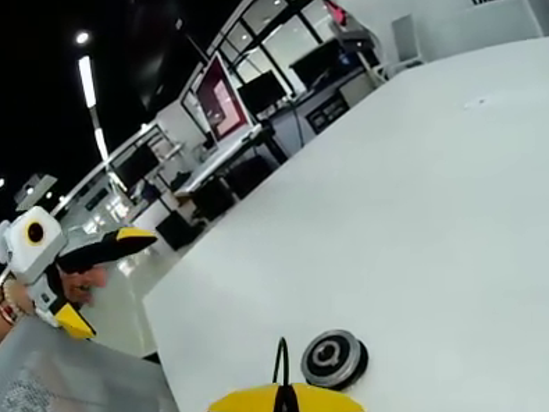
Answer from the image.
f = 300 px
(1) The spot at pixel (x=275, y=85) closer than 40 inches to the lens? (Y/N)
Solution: N
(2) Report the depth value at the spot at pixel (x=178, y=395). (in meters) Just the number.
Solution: 0.238
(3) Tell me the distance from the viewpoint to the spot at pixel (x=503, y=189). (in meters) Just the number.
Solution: 0.206
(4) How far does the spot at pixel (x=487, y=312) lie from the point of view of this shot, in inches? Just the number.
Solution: 5.3
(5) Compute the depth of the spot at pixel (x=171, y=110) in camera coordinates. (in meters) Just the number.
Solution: 5.100
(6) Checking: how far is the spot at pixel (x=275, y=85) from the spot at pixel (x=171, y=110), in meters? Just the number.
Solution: 3.051
